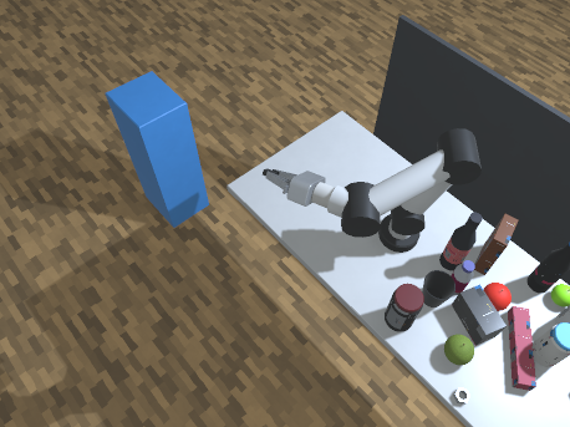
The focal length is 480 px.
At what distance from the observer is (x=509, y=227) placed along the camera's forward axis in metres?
1.19

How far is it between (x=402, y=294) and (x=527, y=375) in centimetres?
35.9

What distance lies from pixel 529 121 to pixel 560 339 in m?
0.65

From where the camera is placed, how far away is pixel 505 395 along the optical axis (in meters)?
1.13

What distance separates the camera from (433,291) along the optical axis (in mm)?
1277

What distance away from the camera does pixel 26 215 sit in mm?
2511

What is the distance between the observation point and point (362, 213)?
104.1 cm

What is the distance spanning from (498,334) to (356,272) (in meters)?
0.40

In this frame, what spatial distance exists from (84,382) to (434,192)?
167.3 cm

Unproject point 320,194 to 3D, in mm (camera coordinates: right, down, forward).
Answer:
(85, -44, 1108)

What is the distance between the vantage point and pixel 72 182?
8.616 ft

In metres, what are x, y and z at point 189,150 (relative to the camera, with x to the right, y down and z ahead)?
(-0.415, -0.282, 2.142)

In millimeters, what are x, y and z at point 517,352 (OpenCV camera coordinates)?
(574, 344, 1151)

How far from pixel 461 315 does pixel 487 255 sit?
0.17 metres

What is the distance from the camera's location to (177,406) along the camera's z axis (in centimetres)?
201.1

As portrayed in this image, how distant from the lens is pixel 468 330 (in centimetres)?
121.0

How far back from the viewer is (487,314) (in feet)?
3.81
